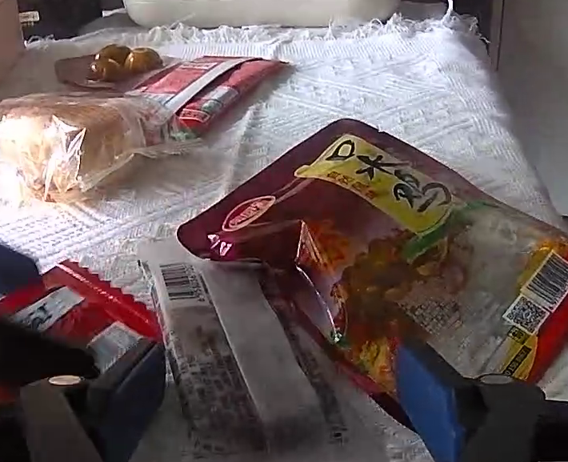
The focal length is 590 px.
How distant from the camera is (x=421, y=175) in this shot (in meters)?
0.218

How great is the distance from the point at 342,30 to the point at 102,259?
11.78 inches

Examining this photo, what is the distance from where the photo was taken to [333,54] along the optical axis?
0.404 meters

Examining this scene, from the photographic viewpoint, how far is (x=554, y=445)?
0.079 metres

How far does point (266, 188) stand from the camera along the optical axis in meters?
0.220

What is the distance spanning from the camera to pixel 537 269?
0.188 m

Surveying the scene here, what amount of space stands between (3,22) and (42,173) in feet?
0.796

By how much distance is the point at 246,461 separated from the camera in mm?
142

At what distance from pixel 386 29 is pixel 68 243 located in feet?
0.999

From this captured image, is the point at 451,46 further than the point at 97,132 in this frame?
Yes

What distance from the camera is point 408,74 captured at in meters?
0.366

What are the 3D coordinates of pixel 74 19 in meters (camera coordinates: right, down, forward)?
(-0.189, -0.189, 0.492)

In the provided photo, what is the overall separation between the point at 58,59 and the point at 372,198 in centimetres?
33.2

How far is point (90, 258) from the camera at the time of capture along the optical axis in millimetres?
220

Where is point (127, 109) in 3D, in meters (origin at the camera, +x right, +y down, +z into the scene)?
(-0.069, -0.054, 0.256)

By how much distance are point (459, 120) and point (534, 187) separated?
0.237 ft

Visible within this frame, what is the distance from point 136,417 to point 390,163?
0.483 feet

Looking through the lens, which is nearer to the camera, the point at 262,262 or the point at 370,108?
the point at 262,262

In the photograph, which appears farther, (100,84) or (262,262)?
(100,84)

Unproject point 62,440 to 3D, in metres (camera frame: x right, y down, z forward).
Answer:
(-0.030, 0.029, 0.075)

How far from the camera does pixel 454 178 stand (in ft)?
0.729

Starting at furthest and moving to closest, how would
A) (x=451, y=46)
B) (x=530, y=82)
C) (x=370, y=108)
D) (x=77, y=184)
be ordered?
(x=530, y=82)
(x=451, y=46)
(x=370, y=108)
(x=77, y=184)

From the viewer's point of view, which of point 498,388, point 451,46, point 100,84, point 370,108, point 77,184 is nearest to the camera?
point 498,388
